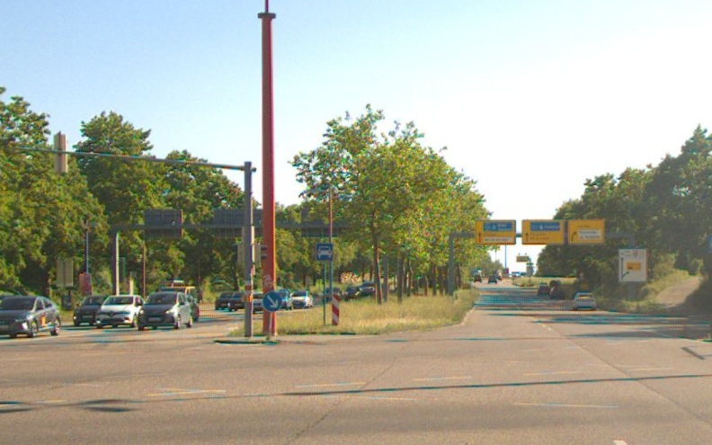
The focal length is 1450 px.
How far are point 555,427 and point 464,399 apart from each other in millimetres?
4160

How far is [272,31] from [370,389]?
90.1ft

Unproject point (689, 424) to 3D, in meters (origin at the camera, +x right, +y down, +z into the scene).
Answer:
(3.92, 2.26, 16.69)

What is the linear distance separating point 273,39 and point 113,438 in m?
34.2

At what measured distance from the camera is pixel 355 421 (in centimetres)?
1745

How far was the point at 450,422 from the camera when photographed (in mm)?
17396

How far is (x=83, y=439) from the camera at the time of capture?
15433 millimetres

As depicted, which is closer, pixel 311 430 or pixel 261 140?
pixel 311 430

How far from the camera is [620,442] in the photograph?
1492 centimetres

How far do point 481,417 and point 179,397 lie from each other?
5.28 m

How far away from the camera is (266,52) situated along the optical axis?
159 feet

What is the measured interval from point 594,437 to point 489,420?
228 cm

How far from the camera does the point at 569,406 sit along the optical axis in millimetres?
19373

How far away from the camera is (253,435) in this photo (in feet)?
51.6

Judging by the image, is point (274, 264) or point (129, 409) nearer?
point (129, 409)

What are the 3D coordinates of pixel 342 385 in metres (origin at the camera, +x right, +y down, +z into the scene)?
(-0.20, 2.55, 23.88)

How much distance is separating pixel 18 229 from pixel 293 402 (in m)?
63.8

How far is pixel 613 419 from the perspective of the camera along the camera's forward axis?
17.5 m

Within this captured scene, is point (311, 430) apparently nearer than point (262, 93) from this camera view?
Yes

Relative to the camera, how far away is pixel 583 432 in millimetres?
15835

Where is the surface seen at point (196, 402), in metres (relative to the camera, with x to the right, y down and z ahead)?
(-2.20, 2.38, 20.27)

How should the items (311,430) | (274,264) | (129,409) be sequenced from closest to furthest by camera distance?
1. (311,430)
2. (129,409)
3. (274,264)

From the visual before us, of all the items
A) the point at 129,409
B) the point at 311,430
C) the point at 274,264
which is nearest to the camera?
the point at 311,430
